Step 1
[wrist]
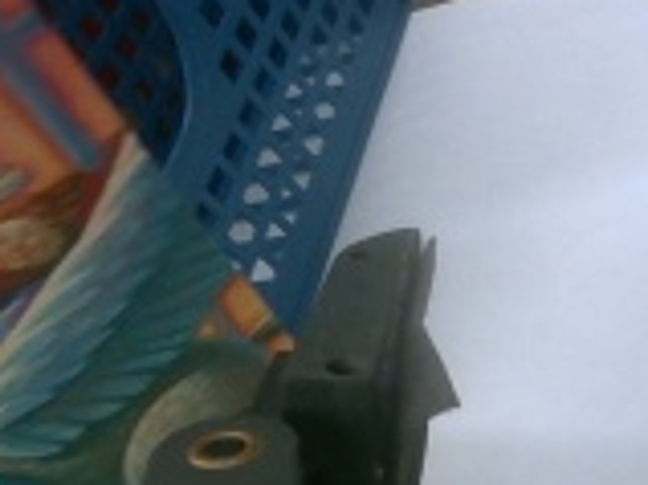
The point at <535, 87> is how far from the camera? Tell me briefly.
377mm or so.
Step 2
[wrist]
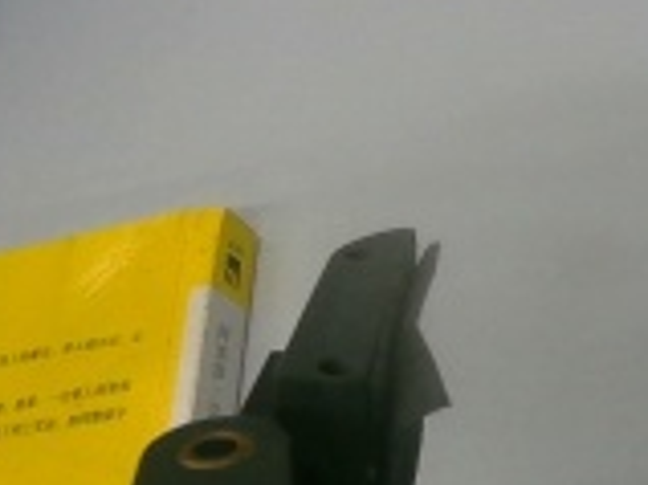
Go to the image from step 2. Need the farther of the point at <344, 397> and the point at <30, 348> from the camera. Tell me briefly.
I think the point at <30, 348>.
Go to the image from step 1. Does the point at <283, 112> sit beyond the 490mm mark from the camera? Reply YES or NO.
NO
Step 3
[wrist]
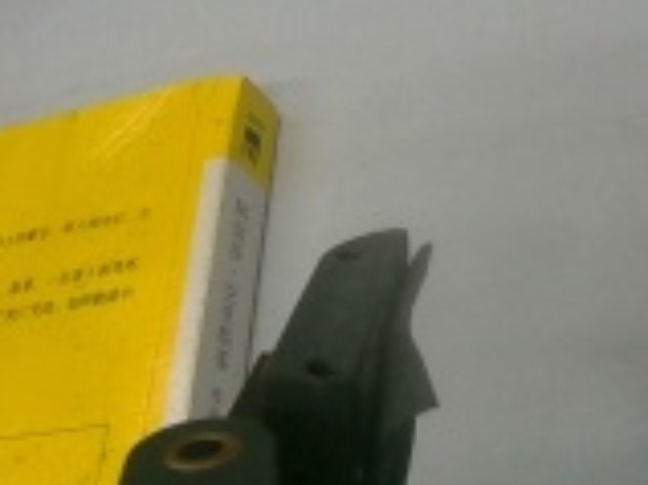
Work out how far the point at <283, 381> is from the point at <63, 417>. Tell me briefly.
I'd say 94mm.
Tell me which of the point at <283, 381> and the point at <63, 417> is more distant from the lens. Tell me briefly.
The point at <63, 417> is the farther one.
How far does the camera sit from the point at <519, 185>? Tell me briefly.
The point at <519, 185> sits about 153mm away.
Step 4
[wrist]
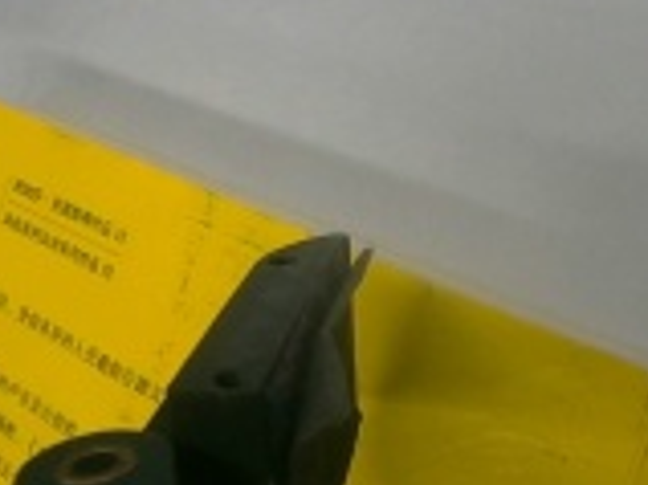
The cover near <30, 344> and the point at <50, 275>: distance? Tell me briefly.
10mm or so.
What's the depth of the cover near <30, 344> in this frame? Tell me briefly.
Maybe 134mm.
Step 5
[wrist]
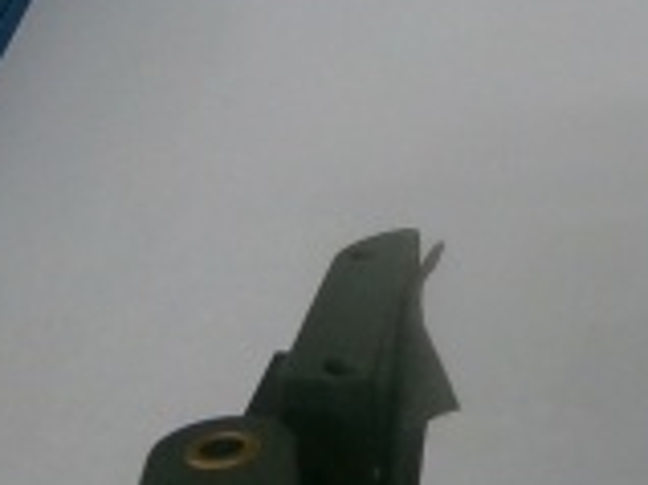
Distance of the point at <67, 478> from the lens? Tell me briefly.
Its depth is about 230mm.
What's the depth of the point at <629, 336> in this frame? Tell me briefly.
181mm or so.
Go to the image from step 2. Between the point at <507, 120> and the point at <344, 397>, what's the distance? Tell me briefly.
Just about 131mm.
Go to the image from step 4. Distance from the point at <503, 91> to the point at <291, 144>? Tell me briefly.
Around 38mm.
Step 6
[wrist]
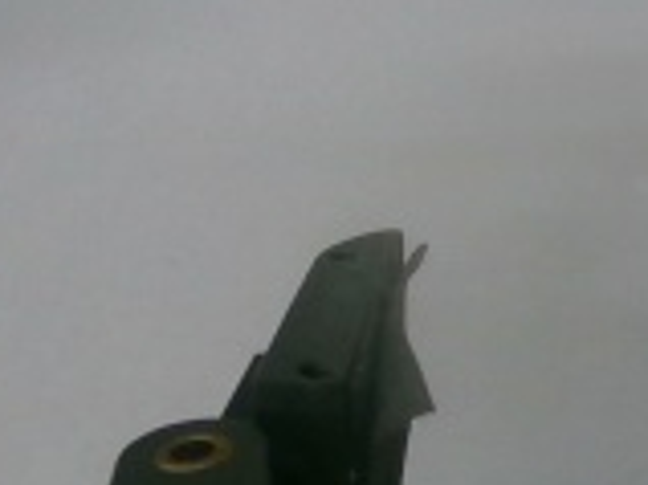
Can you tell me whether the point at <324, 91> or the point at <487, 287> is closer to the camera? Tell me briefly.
The point at <487, 287> is nearer.
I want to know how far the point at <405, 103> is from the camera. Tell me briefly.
Around 207mm.
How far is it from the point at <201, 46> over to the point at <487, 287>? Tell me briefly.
They're about 113mm apart.
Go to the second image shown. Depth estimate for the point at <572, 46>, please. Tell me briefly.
193mm.
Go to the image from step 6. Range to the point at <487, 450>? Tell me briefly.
Approximately 159mm.
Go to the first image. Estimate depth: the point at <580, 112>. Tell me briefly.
Its depth is about 353mm.
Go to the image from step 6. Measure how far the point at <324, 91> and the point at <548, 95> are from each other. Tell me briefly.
I'd say 57mm.
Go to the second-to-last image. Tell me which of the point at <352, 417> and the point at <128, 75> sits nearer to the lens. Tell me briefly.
the point at <352, 417>
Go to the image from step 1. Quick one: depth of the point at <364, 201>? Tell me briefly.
Close to 397mm.
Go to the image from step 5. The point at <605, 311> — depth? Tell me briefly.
It's 186mm away.
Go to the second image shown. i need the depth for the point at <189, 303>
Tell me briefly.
The camera is 190mm from the point at <189, 303>.
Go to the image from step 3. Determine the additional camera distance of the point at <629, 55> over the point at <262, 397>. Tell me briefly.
The point at <629, 55> is farther by 78mm.
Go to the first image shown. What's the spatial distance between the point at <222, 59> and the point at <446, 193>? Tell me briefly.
They're about 104mm apart.
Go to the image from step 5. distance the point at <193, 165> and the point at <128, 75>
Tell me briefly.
Straight line: 55mm.
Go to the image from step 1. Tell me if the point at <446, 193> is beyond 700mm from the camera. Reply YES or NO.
NO
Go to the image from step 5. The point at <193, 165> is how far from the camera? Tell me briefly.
The point at <193, 165> sits about 269mm away.
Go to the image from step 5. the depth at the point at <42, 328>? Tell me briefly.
The point at <42, 328> sits about 261mm away.
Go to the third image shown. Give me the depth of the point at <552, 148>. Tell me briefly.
Approximately 153mm.
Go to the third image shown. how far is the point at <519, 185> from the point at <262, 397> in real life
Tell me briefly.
I get 90mm.
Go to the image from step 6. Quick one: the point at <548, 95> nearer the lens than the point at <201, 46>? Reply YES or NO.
YES
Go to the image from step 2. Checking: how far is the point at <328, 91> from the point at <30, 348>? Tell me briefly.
I get 90mm.
